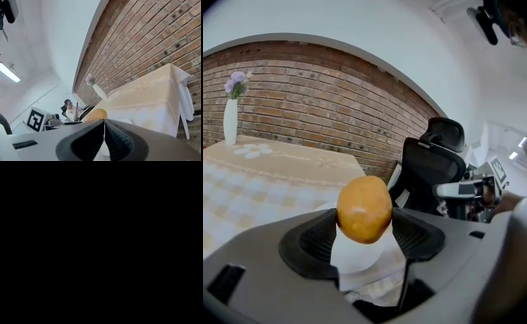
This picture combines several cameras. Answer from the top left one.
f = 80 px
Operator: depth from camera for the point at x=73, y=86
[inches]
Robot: Depth: 104 in.
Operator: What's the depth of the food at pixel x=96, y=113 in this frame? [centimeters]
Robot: I'd estimate 21 cm.
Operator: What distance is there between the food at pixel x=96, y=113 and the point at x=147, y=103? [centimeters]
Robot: That's roughly 21 cm.
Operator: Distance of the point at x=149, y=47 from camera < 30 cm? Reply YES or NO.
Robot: NO
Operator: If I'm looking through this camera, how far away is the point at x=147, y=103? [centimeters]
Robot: Depth: 26 cm.
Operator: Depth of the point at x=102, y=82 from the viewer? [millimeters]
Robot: Looks like 1360 mm.
